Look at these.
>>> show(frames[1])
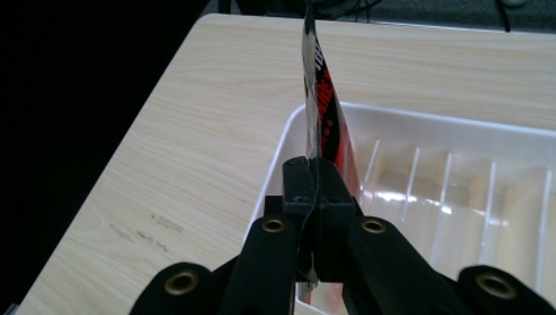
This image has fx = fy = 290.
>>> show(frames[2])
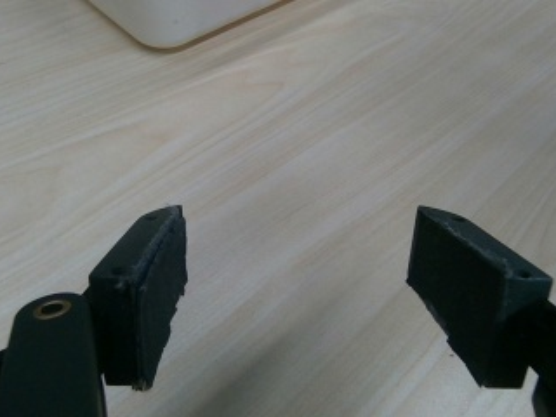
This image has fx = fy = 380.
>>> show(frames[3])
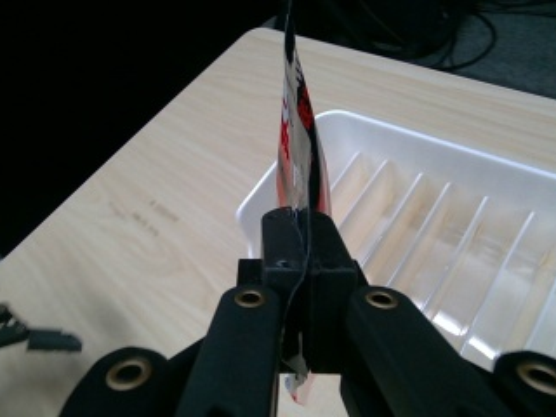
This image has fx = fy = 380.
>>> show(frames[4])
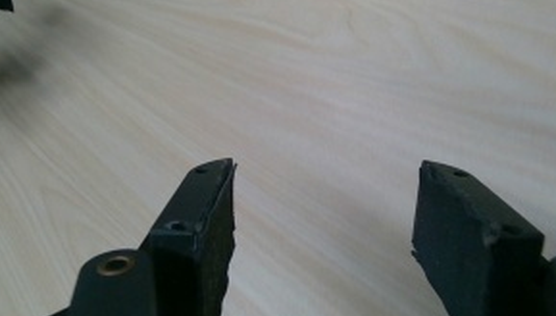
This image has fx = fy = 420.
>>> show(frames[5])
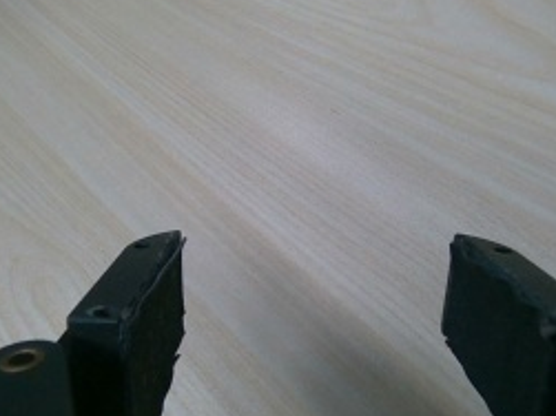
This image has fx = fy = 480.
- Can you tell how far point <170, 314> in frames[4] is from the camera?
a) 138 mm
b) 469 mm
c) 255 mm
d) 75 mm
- d
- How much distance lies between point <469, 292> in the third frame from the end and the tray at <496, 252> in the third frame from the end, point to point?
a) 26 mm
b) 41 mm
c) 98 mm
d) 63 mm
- b
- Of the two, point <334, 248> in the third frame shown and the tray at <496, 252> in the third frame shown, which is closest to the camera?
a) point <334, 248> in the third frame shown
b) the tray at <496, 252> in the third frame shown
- a
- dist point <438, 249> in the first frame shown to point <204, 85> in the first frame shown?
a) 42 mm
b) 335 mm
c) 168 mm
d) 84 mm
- b
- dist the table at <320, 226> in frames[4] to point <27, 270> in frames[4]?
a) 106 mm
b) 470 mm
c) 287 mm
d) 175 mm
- d
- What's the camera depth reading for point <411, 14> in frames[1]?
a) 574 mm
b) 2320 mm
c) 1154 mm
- c
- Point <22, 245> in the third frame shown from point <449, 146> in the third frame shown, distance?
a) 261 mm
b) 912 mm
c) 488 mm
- c
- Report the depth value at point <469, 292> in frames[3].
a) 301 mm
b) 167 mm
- a
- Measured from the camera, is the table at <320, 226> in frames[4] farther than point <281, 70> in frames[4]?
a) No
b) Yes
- a
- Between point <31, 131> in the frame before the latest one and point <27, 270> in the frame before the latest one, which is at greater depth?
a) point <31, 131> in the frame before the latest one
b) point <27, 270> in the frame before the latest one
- a
